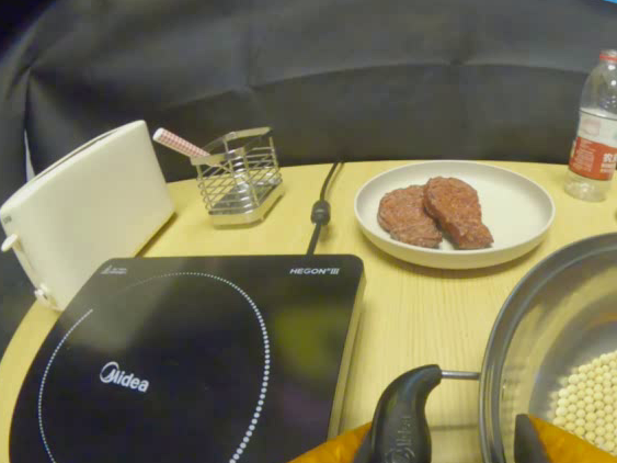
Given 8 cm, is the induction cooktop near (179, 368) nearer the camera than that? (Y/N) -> N
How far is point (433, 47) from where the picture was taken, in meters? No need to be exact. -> 0.43
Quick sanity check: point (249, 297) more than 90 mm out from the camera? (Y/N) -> Y
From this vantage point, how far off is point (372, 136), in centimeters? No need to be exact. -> 54
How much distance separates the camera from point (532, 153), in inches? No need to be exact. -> 18
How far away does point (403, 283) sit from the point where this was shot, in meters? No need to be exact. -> 0.29
